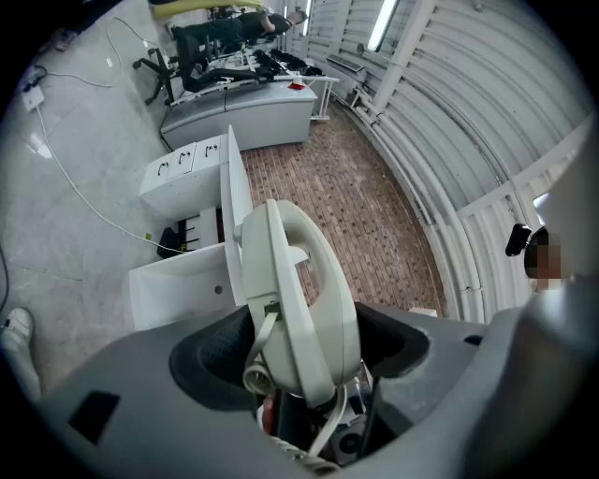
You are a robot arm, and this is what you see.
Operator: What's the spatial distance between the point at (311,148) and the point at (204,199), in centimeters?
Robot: Around 130.0cm
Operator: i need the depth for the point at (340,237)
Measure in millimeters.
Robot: Around 1235mm
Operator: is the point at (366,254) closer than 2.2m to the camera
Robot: Yes
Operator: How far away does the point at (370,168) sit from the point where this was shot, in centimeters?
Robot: Around 153.7cm
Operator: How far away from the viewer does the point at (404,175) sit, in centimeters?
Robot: Around 135.9cm
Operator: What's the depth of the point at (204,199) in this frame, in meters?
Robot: Around 0.948m
